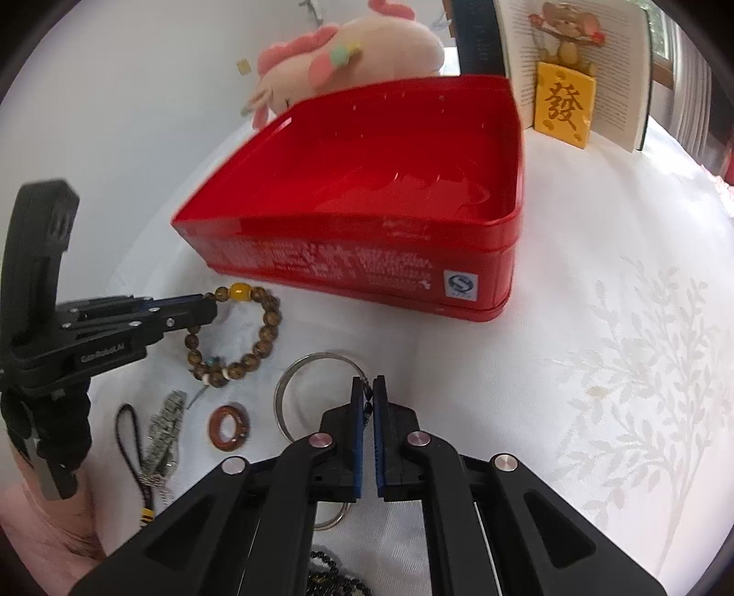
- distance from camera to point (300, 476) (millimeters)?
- Roughly 62 mm
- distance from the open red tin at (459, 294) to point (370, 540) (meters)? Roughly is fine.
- Roughly 0.12 m
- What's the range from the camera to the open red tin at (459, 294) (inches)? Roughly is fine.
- Roughly 5 in
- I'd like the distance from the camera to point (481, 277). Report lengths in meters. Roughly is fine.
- Roughly 0.11 m
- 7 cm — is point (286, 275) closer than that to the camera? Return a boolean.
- False
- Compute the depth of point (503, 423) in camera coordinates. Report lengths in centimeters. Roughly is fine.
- Roughly 11 cm
